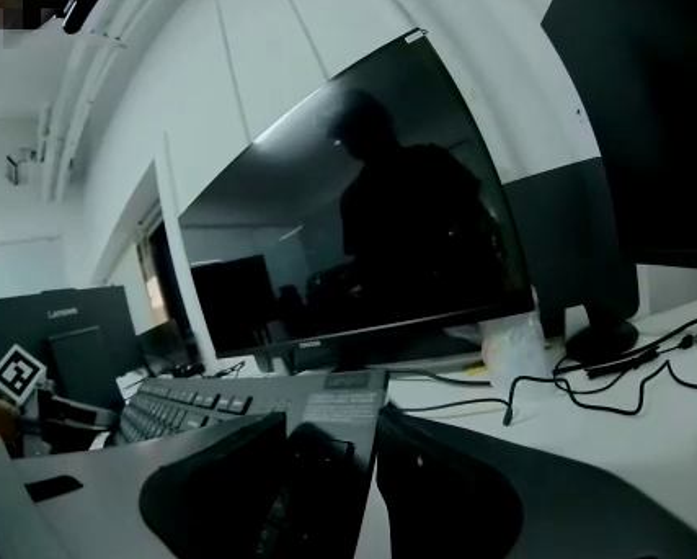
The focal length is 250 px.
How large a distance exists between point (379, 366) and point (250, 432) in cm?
41.1

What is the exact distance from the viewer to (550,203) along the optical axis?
0.29 meters

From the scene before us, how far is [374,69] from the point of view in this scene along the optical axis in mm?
269

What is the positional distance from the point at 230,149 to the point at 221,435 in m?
0.90

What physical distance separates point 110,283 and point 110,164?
1.32 meters

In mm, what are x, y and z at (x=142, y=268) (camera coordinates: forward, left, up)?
(1534, 1575, 100)

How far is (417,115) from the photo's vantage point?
0.26m

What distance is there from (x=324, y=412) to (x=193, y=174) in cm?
106.4

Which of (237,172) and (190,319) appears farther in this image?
(190,319)

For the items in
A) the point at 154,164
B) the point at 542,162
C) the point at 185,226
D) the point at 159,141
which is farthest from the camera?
the point at 154,164

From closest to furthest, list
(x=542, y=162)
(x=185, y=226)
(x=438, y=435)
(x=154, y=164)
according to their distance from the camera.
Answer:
1. (x=438, y=435)
2. (x=542, y=162)
3. (x=185, y=226)
4. (x=154, y=164)

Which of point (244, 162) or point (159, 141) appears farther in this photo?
point (159, 141)

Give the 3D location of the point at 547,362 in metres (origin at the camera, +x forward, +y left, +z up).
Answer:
(0.237, -0.233, -0.092)

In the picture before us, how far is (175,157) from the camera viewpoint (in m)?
0.88

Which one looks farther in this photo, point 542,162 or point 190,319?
point 190,319

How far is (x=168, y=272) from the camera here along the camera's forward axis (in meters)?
1.45

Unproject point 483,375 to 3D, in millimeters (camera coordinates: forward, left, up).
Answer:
(320, -197, -135)

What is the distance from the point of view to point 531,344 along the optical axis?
0.798 feet

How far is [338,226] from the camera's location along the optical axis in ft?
1.08

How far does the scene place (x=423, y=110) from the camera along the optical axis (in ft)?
0.84

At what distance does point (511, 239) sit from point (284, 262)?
31.2 cm

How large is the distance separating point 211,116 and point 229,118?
0.12 metres

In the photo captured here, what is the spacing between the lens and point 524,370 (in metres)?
0.24
